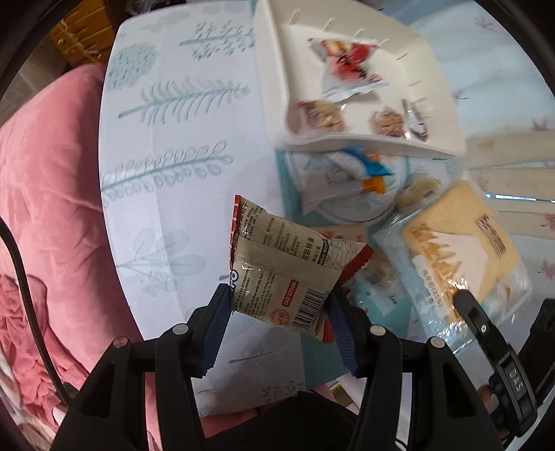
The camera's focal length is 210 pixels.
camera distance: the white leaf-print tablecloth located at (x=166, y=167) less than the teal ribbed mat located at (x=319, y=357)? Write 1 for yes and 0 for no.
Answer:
1
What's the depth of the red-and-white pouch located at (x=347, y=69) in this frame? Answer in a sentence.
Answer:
I'd estimate 19.0 cm.
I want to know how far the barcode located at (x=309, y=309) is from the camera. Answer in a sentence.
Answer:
It's roughly 11.1 cm from the lens.
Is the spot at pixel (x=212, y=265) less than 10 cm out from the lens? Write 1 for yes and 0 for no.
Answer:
0
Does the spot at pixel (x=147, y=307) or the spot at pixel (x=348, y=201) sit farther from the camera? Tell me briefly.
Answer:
Farther: the spot at pixel (x=348, y=201)
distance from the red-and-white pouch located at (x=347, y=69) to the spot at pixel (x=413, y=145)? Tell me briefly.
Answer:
Roughly 12.2 cm.
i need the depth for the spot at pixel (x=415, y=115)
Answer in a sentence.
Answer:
I'd estimate 27.4 cm.
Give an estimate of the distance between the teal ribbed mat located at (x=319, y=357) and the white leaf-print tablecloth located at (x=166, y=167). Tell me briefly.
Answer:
About 33.3 cm apart.
